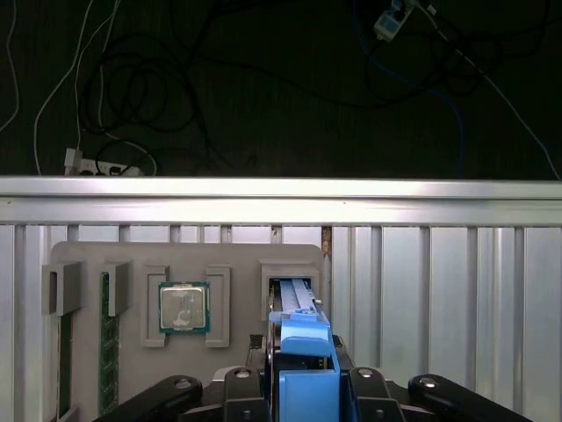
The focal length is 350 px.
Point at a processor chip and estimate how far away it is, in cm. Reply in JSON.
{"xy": [184, 308], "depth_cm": 25.0}
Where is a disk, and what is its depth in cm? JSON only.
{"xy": [293, 294], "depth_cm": 19.2}
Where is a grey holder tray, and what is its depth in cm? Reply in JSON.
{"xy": [88, 254], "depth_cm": 25.9}
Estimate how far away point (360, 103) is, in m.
1.10
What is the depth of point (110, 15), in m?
1.07
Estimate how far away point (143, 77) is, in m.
1.08
